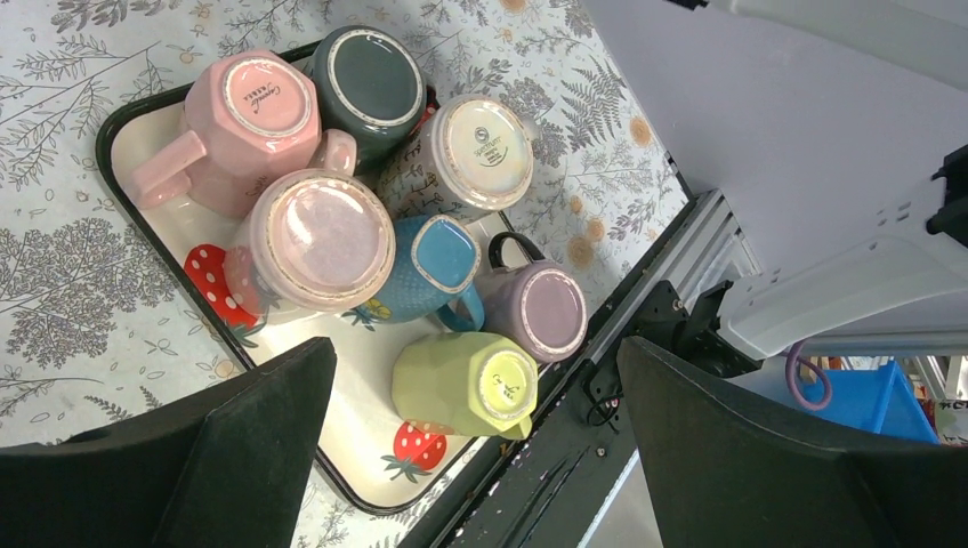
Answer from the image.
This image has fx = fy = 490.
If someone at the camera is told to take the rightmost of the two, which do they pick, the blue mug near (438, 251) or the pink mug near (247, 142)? the blue mug
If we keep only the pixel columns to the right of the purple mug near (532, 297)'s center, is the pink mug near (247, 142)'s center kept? no
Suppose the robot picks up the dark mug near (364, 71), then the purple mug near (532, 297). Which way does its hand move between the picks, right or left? right
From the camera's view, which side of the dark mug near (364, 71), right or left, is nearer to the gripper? right
